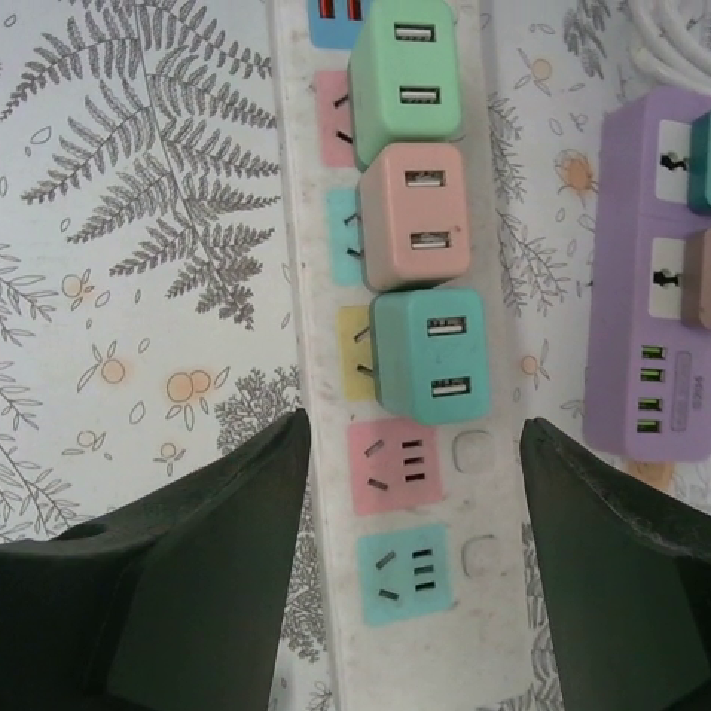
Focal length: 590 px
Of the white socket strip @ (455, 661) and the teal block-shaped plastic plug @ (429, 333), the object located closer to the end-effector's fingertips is the teal block-shaped plastic plug.
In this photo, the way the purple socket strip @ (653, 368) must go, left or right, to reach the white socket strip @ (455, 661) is left.
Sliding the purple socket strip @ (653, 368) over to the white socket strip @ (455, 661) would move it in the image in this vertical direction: down.
